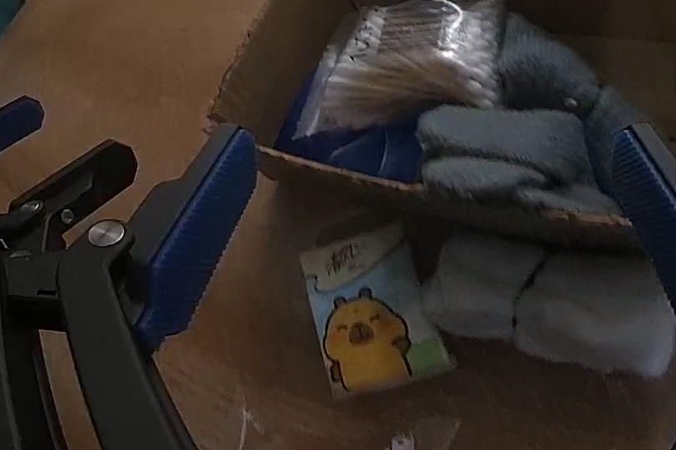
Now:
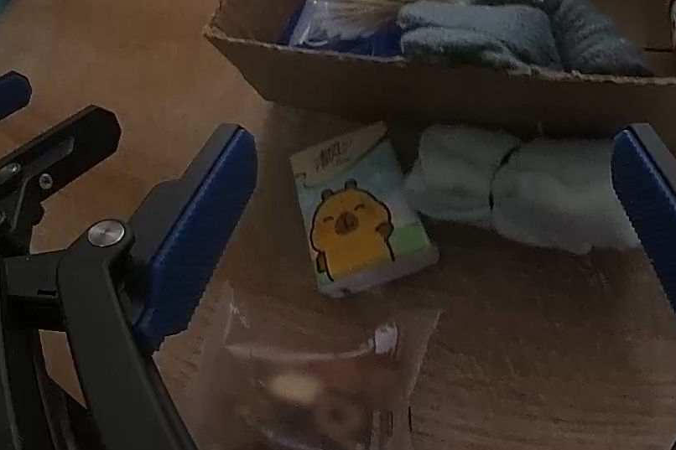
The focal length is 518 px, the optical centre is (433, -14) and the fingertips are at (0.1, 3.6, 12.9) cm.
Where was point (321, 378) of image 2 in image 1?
out of view
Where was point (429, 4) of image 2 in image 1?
[451, 112]
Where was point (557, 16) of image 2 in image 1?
[591, 121]
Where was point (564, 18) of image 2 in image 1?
[598, 123]
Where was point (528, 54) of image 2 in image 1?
[560, 175]
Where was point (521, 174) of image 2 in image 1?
[547, 300]
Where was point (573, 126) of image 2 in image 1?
[602, 246]
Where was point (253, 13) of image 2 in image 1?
[256, 96]
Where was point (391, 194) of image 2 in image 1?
[408, 307]
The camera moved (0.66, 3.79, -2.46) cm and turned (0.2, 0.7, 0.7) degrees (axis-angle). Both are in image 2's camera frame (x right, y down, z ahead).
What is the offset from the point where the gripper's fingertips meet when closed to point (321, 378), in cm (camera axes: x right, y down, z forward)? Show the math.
Match in image 1: out of view, so can't triangulate
Depth ≈ 15.5 cm
Right of the camera ≈ -4.3 cm
Down from the camera ≈ 15.3 cm
From the fingertips = (right, down, depth) - fingertips = (-4.3, 15.3, 15.5) - (0.1, 3.6, 12.9) = (-4.4, 11.7, 2.6) cm
Is that point where the fingertips would close? no
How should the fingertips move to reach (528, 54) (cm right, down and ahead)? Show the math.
Match in image 1: (560, 175)
Lens distortion: too large to triangulate
Depth ≈ 18.5 cm
Right of the camera = (x - centre x) · depth / focal length = (528 - 433) · 18.5 / 518 = 3.4 cm
Down from the camera = (y - centre y) · depth / focal length = (54 - (-14)) · 18.5 / 518 = 2.4 cm
From the fingertips = (right, down, depth) - fingertips = (3.4, 2.4, 18.5) - (0.1, 3.6, 12.9) = (3.3, -1.2, 5.6) cm
Is that point where the fingertips would close? no
